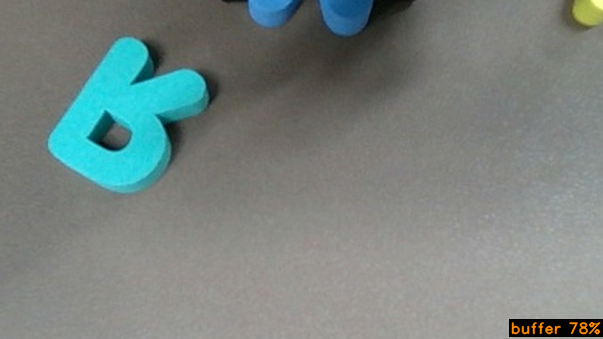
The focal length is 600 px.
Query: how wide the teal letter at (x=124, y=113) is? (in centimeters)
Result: 2.5 centimeters
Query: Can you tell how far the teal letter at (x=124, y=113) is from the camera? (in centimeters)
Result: 14.0 centimeters
